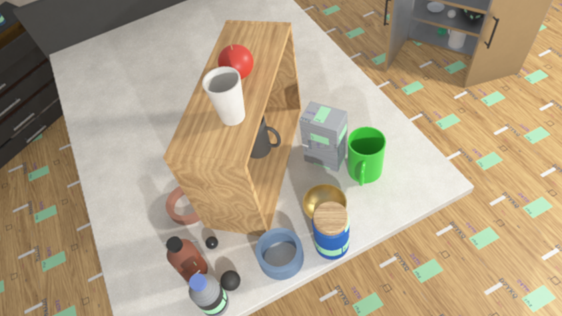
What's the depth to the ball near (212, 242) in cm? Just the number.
92.6
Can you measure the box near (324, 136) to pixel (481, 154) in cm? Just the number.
120.8
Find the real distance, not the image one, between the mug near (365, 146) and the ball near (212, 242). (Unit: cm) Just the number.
42.7
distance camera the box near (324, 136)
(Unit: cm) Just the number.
93.0
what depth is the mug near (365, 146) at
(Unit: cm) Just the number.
101.0
